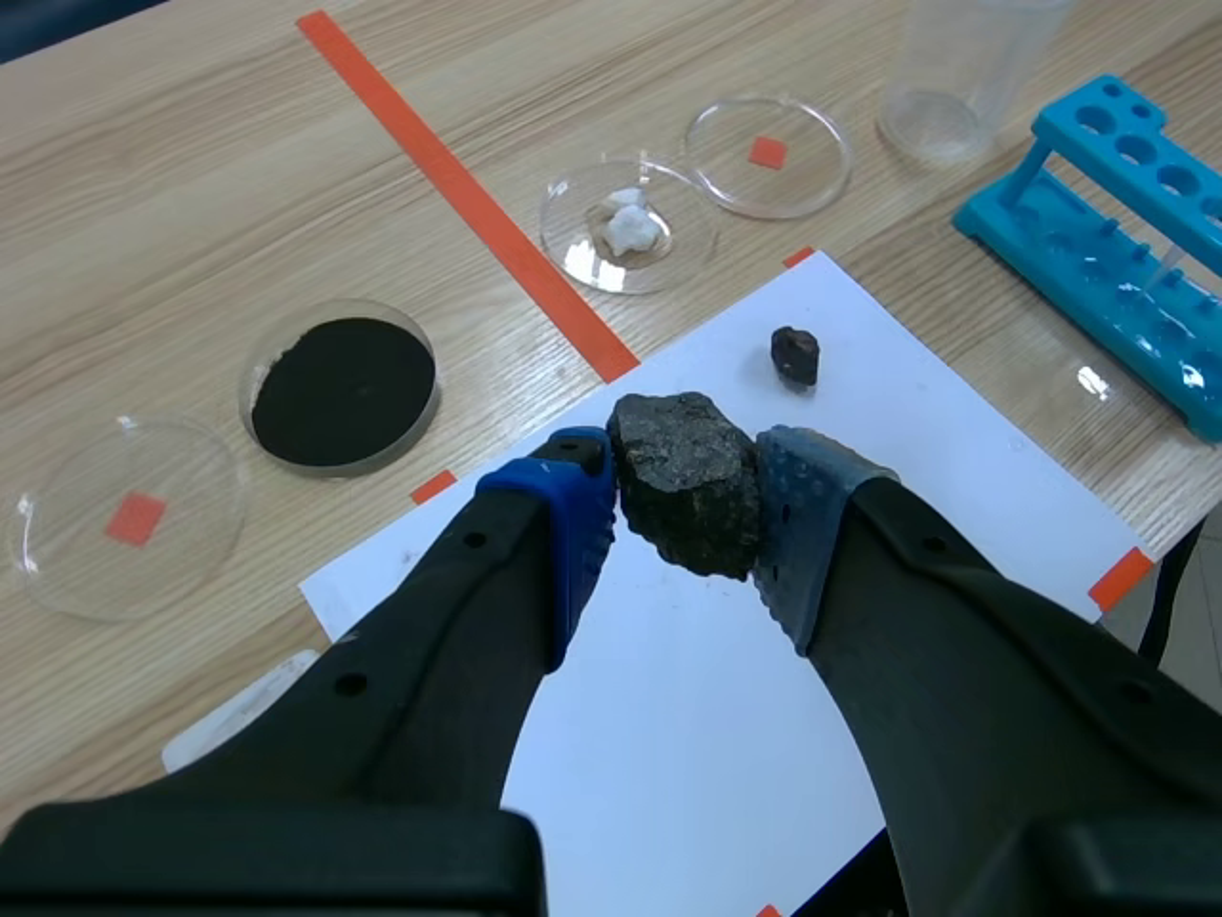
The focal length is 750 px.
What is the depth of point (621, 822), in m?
0.270
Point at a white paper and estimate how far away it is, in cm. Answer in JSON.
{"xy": [690, 778], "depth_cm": 27.8}
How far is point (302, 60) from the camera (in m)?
0.443
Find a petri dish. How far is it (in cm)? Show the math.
Pixel: (676, 205)
Endpoints: (541, 226), (715, 226)
Size in pixels = 715 − 541 = 174 px
Real size ≈ 9.1 cm
Distance = focal length × real size ÷ size in pixels = 750 × 9.1 ÷ 174 = 39.2 cm
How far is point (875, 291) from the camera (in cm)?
38.0
